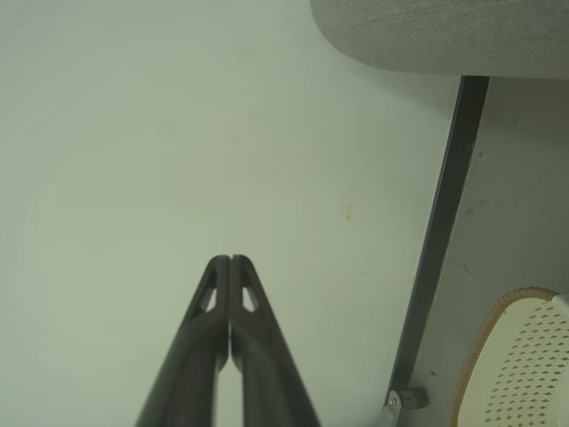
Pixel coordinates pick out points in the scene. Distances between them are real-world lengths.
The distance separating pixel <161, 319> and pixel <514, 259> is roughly 24.4 inches.
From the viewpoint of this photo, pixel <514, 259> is 23.2 inches away.
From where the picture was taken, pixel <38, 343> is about 23.5 inches away.
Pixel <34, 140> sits 19.2 inches from the camera.
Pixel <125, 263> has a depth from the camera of 23.3 inches.
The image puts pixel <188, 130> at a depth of 21.1 inches.
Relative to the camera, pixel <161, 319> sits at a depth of 25.6 inches.
